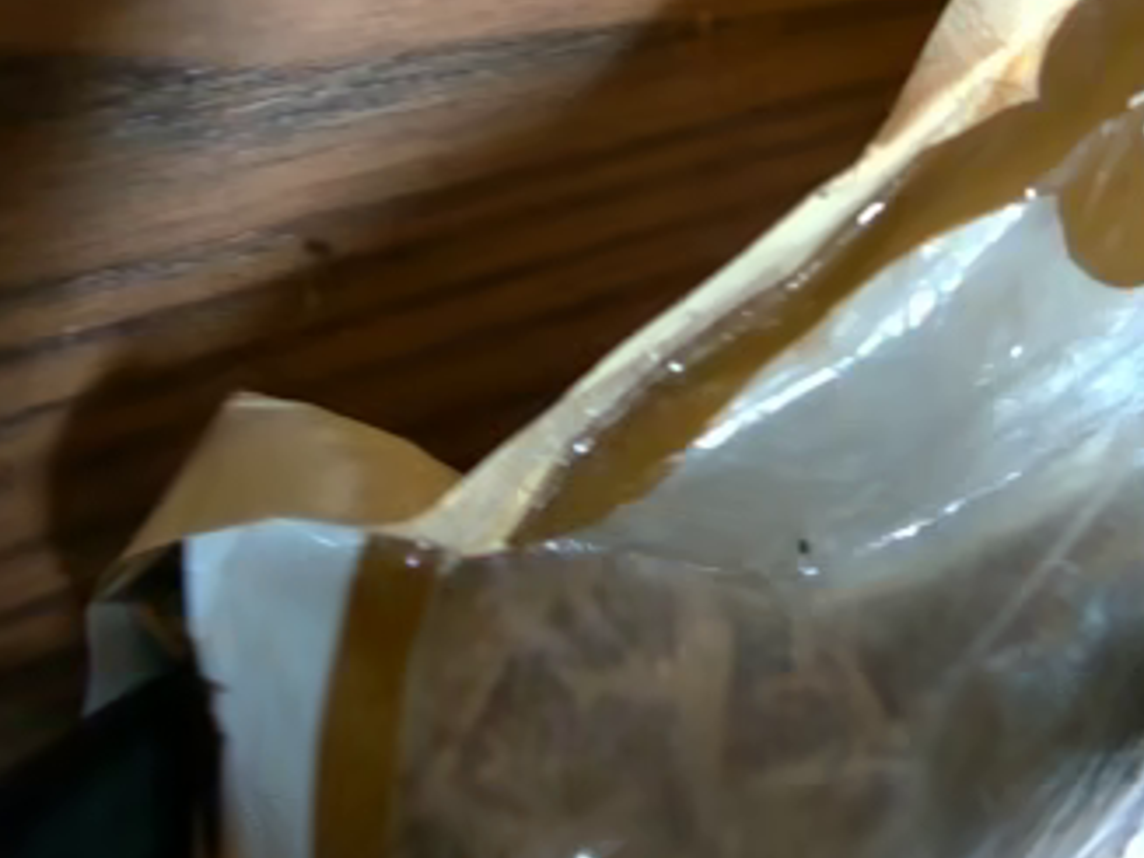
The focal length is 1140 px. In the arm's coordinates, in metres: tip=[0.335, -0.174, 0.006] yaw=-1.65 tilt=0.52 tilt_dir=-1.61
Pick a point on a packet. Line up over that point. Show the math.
Packet: at (722, 667)
Spot straight below the gripper: (678, 700)
Gap right in the image ≈ -0.001 m
Gap up in the image ≈ 0.010 m
Image right, in the arm's axes = (cos(yaw), sin(yaw)) = (cos(-1.65), sin(-1.65)) = (-0.079, -0.997)
Image up, in the arm's axes = (-sin(yaw), cos(yaw)) = (0.997, -0.079)
Move = gap right × image right + gap up × image up = -0.001 × (-0.079, -0.997) + 0.010 × (0.997, -0.079) = (0.010, 0.000) m
New position = tip + move = (0.335, -0.174) + (0.010, 0.000) = (0.345, -0.174) m
Length of the move = √(0.010² + 0.000²) = 0.010 m
Lined up to begin with (within 0.02 m)? 0.010 < 0.02, so yes
